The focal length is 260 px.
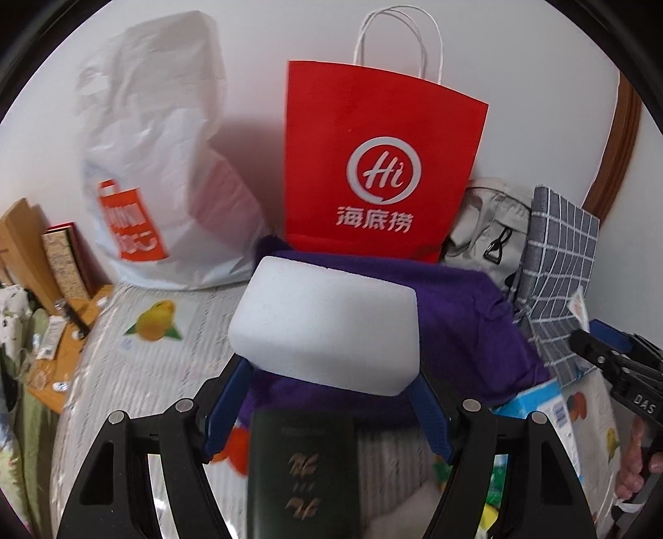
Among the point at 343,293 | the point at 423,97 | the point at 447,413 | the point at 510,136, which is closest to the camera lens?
the point at 447,413

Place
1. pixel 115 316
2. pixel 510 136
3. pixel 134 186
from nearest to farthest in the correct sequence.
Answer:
1. pixel 134 186
2. pixel 115 316
3. pixel 510 136

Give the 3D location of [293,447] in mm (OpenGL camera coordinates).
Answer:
(-23, -110, -151)

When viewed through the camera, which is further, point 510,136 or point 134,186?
point 510,136

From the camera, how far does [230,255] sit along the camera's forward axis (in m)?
0.286

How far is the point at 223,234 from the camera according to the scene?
0.846 ft

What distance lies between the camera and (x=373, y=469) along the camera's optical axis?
0.192m

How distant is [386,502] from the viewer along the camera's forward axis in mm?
168

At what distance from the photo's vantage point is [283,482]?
0.132 metres

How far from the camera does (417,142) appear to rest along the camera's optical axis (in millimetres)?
234

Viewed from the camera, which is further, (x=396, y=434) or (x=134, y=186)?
(x=396, y=434)

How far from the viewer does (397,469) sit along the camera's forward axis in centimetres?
19.1

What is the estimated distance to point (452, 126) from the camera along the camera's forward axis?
216mm

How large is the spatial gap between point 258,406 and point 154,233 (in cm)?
19.3

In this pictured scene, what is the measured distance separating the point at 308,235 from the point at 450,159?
207 millimetres

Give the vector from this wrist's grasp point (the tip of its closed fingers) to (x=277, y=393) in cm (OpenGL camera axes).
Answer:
(-4.6, -6.3, -8.9)

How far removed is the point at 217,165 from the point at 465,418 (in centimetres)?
27.3

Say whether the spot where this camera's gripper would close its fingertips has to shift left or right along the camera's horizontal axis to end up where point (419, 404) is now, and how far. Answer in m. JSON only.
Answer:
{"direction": "right", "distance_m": 0.035}

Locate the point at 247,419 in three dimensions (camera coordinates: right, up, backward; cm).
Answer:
(-6.8, -11.2, -18.9)

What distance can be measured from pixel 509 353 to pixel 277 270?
325 mm

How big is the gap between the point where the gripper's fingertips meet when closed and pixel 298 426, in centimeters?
7.4

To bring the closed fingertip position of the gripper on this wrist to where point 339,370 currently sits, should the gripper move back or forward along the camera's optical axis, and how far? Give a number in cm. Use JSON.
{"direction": "back", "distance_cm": 3.7}

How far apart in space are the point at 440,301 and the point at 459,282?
4.8cm

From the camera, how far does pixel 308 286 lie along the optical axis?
0.108 meters

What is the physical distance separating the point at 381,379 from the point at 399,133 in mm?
249

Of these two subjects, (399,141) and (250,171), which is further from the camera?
(250,171)

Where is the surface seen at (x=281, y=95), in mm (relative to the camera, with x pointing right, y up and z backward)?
(-63, 266, -273)
